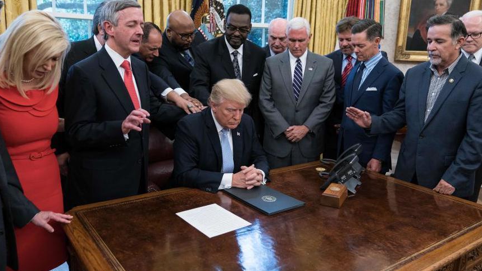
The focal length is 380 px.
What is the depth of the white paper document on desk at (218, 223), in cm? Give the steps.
Edges: (176, 213), (251, 224)
Actual size ≈ 36.5 cm
Size in the image = sqrt((251 - 176)^2 + (224 - 213)^2) = 76 px
Depth = focal length * actual size / size in the image = 380 * 36.5 / 76 = 182.5 cm
